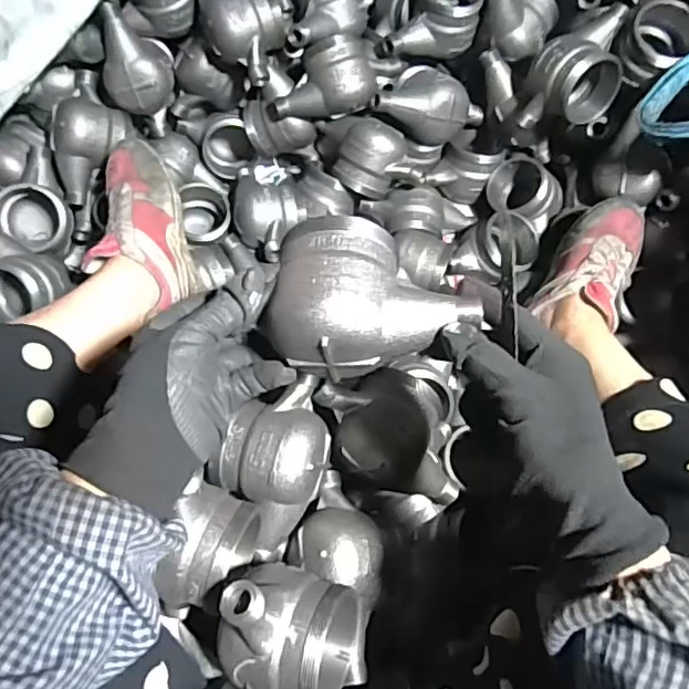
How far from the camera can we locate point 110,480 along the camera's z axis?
30.8 centimetres

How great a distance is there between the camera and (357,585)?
48.1 cm

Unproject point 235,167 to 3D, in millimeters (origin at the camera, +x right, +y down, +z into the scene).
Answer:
(-155, -250, 861)

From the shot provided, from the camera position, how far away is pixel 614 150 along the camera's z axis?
2.439 ft

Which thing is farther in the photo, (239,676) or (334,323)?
(239,676)

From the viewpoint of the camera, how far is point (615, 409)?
51.0cm

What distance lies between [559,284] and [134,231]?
17.87 inches

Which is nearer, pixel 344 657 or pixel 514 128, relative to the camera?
pixel 344 657

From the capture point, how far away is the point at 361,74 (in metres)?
0.725

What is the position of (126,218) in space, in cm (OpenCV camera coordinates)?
(-23.4, -13.6, 65.6)

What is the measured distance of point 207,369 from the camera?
34.6 centimetres

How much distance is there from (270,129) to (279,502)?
0.508m

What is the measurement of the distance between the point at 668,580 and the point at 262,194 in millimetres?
606

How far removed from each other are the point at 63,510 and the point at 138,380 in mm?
77

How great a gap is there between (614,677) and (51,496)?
0.271m

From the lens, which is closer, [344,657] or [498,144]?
[344,657]

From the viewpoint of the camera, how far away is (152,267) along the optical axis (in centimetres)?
64.6

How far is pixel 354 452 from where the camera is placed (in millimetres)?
521

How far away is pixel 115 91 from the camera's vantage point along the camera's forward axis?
2.453ft

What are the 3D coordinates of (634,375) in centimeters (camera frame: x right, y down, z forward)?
(25.8, 2.7, 55.4)

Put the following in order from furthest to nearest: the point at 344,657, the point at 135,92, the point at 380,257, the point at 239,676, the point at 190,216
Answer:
1. the point at 190,216
2. the point at 135,92
3. the point at 344,657
4. the point at 239,676
5. the point at 380,257

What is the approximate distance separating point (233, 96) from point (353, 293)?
553 mm

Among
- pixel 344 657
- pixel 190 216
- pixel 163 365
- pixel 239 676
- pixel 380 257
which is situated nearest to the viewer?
pixel 163 365
